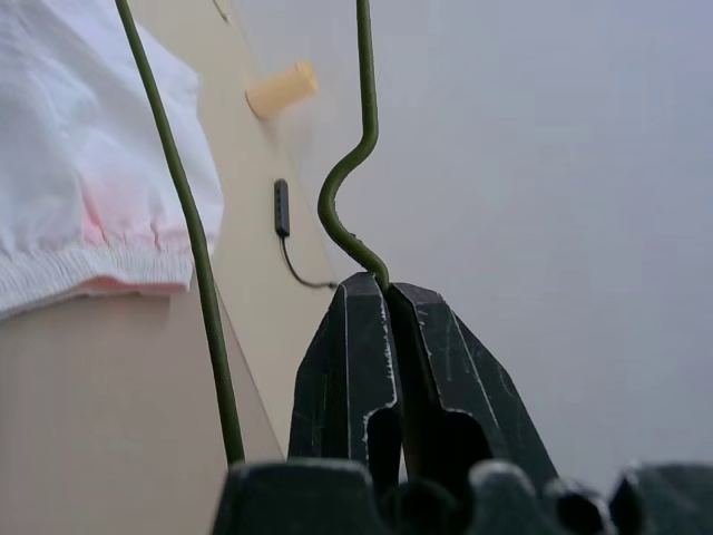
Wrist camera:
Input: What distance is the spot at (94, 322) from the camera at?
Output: about 23.9 cm
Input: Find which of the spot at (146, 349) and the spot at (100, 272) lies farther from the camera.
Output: the spot at (146, 349)
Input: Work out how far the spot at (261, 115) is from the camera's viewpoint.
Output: about 63.5 cm
